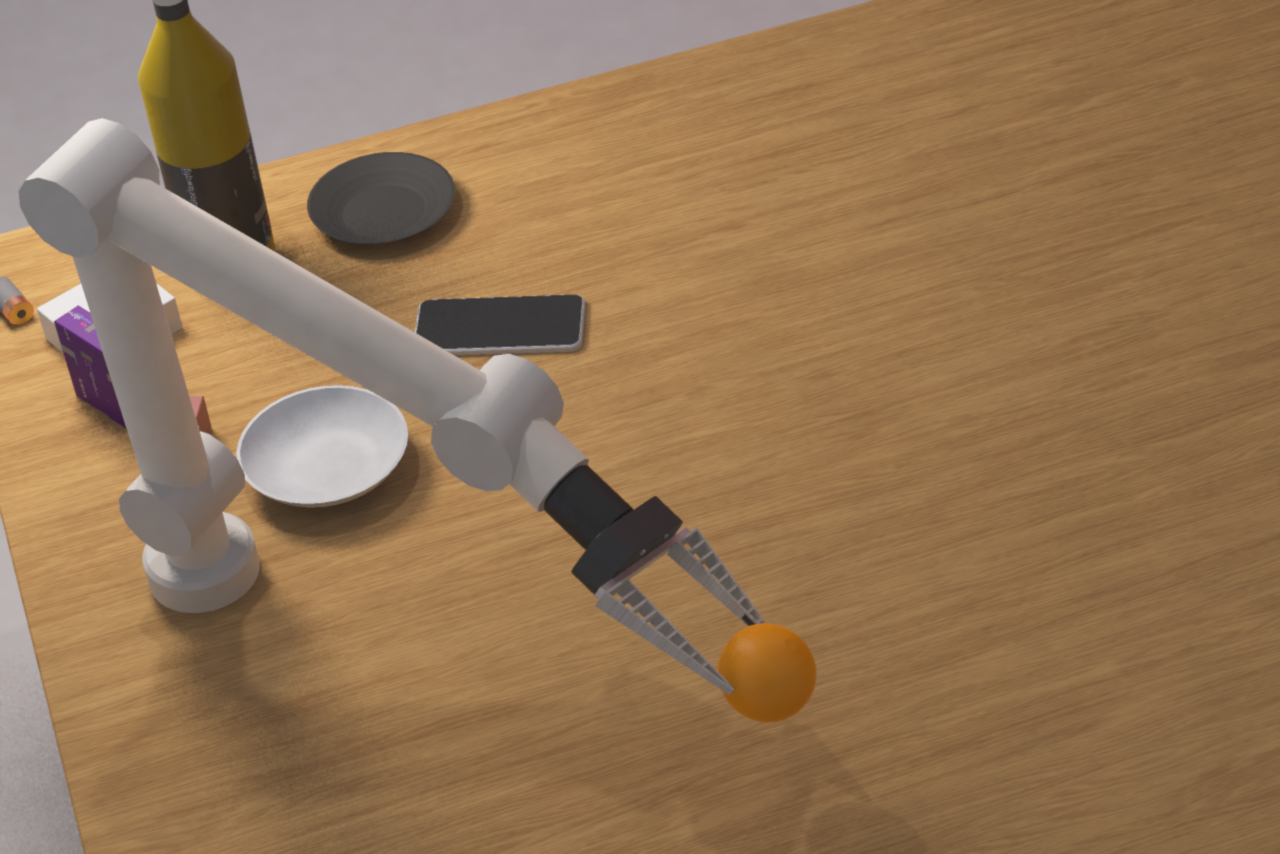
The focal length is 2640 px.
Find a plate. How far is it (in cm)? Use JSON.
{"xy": [380, 197], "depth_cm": 259.8}
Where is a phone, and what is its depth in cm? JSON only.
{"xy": [503, 324], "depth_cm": 243.5}
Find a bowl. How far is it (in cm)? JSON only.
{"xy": [322, 446], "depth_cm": 233.8}
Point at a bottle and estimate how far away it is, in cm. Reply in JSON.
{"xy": [202, 122], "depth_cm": 237.0}
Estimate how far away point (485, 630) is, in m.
2.164
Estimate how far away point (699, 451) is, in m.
2.301
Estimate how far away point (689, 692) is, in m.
2.097
